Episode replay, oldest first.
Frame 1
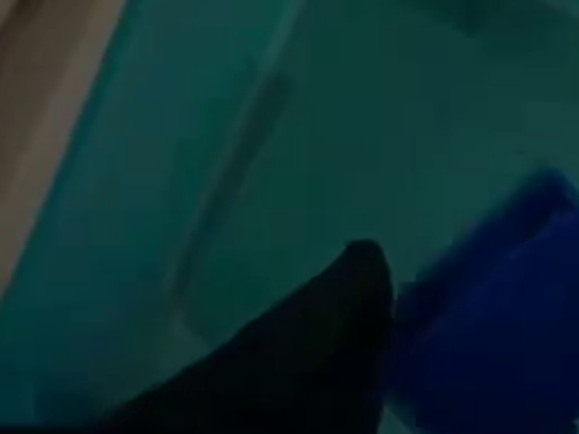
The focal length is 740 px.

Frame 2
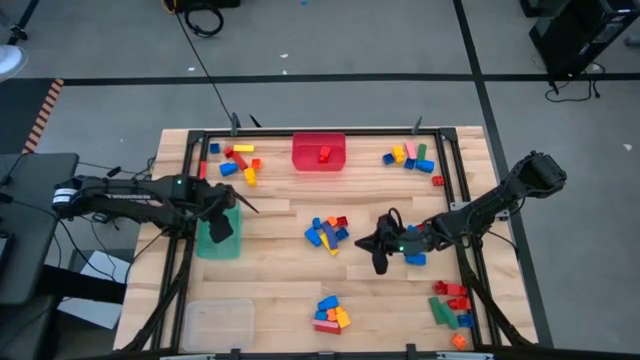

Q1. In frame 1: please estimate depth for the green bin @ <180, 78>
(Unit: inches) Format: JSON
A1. {"result_in": 6.8}

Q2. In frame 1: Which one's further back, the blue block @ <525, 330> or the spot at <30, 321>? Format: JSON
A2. {"result": "spot at <30, 321>"}

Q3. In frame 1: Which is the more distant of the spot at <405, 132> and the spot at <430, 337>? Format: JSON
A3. {"result": "spot at <405, 132>"}

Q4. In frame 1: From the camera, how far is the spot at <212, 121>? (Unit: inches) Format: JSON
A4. {"result_in": 6.8}

